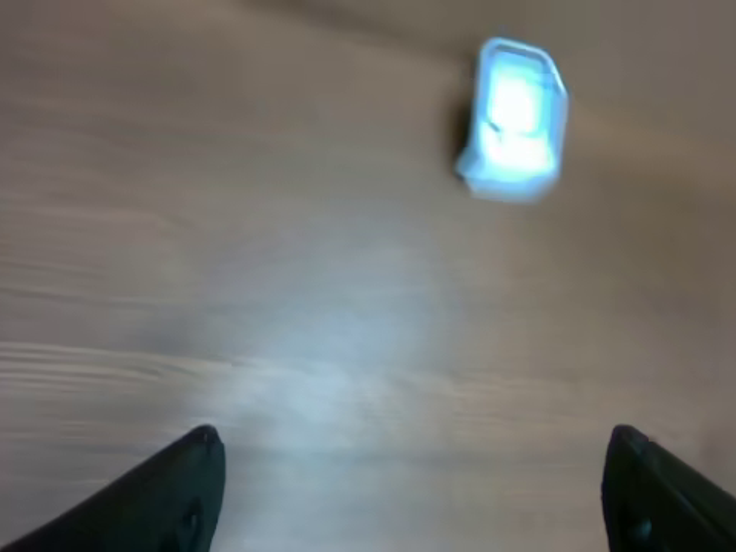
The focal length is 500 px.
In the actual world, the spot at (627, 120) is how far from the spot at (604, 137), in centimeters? My estimate is 5.7cm.
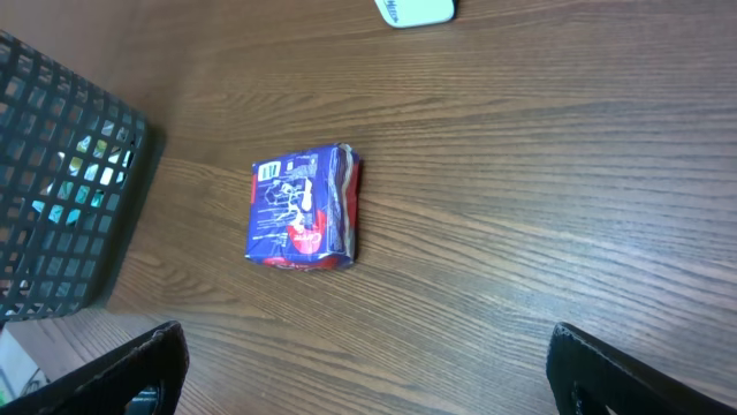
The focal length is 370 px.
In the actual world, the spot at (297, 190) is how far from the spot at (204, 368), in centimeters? My estimate is 27.0cm.
